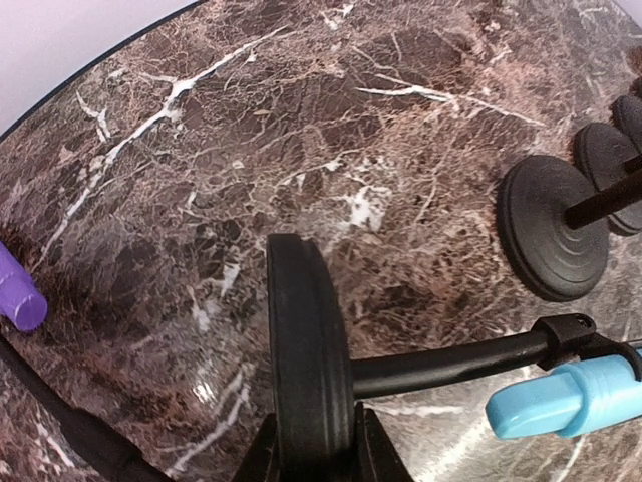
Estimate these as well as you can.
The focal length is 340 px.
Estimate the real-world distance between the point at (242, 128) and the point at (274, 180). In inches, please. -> 1.8 inches.
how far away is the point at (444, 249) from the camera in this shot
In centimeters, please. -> 20.8 centimeters.
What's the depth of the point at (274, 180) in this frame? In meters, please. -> 0.213 meters.
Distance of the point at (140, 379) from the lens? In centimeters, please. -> 17.8 centimeters.
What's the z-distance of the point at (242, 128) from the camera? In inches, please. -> 8.7 inches.
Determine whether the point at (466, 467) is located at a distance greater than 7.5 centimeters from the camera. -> Yes.
